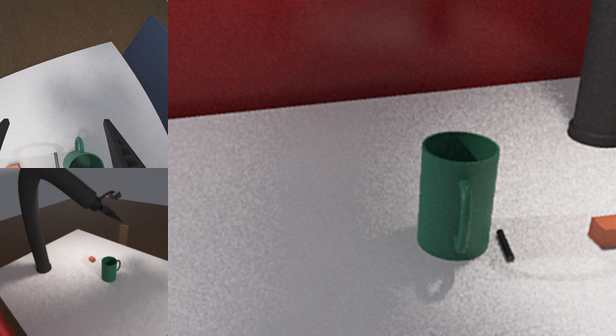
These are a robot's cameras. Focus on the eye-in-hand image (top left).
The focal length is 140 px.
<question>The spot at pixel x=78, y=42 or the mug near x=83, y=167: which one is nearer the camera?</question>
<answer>The mug near x=83, y=167.</answer>
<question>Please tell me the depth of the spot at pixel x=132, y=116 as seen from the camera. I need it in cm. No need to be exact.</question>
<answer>Roughly 43 cm.</answer>
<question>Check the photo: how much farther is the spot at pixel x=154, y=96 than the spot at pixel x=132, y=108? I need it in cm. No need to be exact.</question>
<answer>Roughly 23 cm.</answer>
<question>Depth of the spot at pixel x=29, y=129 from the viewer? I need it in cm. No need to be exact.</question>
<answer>Roughly 35 cm.</answer>
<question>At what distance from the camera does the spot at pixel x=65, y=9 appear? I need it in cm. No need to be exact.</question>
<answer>Roughly 199 cm.</answer>
